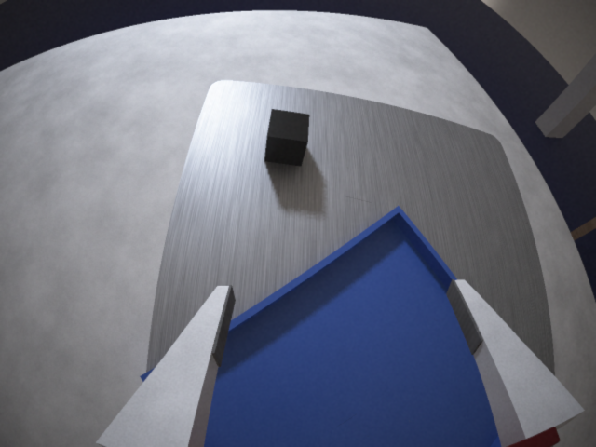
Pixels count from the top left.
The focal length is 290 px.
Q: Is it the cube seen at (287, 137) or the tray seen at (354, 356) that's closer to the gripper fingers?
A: It would be the tray.
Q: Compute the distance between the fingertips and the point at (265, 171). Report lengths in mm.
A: Estimated at 151 millimeters.
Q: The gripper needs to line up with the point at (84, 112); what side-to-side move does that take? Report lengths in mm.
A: About 257 millimeters left, I think.
